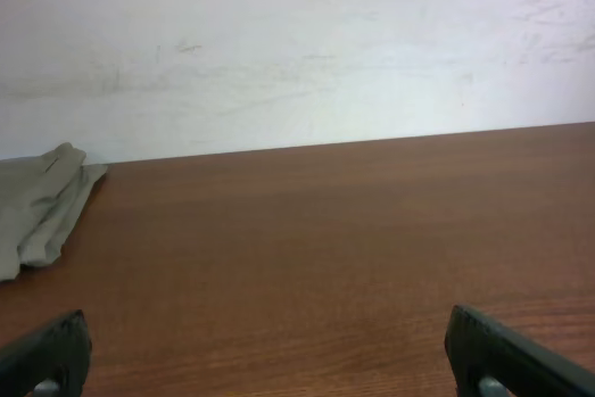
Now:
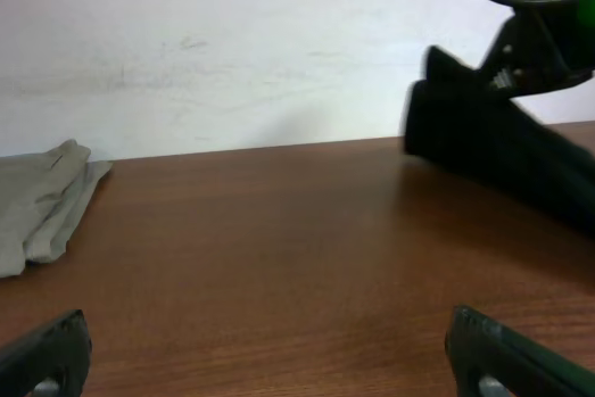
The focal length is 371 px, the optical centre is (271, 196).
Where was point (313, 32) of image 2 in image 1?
[308, 35]
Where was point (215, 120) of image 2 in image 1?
[211, 122]
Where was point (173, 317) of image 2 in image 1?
[169, 321]
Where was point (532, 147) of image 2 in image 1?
moved
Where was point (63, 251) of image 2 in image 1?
[58, 255]
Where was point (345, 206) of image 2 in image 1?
[341, 208]
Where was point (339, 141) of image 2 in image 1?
[335, 143]
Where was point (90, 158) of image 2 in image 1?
[85, 161]
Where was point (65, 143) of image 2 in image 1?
[60, 147]
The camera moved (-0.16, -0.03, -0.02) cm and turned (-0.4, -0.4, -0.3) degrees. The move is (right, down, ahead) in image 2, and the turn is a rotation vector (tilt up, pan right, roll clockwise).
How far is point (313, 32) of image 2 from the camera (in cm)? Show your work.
In image 1: (308, 35)
Lens distortion: small
With the camera's turn undone = (308, 35) rotated by (0.4, 0.4, 0.3) degrees = (312, 32)
Shift in x = 312 - 313 = -1 px, too small to triangulate
Depth ~ 55.4 cm
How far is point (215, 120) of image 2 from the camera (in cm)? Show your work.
In image 1: (211, 122)
Lens distortion: small
With the camera's turn undone = (211, 122) rotated by (0.4, 0.4, 0.3) degrees = (214, 119)
Shift in x = 214 - 215 = -1 px, too small to triangulate
Depth ~ 60.7 cm
